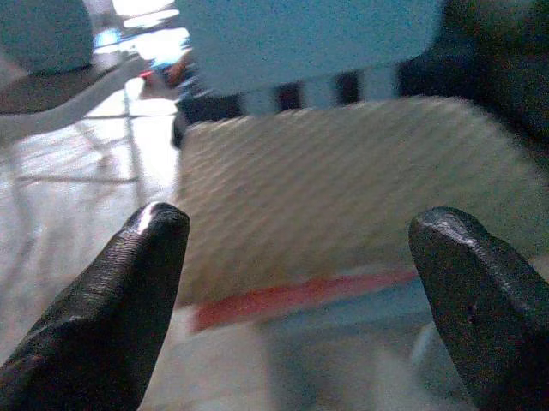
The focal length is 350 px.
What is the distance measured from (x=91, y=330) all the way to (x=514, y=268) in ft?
0.254

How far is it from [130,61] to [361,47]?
24.98 inches

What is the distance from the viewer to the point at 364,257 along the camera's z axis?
13.73 inches

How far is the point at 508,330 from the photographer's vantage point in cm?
6.3

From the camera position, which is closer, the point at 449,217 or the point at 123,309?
the point at 123,309

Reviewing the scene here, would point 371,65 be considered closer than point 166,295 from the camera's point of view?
No

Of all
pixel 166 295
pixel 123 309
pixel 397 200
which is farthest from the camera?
pixel 397 200

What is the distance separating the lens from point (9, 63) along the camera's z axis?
34.12 inches

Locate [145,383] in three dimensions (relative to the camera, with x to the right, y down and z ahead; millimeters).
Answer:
(-29, 38, 76)

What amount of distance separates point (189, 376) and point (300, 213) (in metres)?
0.506

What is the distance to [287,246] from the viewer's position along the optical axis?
354 mm

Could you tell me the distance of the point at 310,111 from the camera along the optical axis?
19.41 inches

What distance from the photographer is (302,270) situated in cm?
35.0

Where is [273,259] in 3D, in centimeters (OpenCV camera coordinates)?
(-0.5, 5.2, 35.2)

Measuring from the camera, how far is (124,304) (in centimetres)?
6.3

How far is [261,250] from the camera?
355 mm

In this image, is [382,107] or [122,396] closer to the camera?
[122,396]

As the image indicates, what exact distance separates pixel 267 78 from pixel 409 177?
23.9 centimetres

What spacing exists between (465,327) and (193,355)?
2.426ft

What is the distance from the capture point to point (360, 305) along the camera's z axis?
40.0 centimetres

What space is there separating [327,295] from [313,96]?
11.30 inches

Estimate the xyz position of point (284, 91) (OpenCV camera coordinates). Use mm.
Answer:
(9, -170, 508)

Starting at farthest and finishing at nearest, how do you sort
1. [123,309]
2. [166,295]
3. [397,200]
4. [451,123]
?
[451,123] > [397,200] > [166,295] > [123,309]
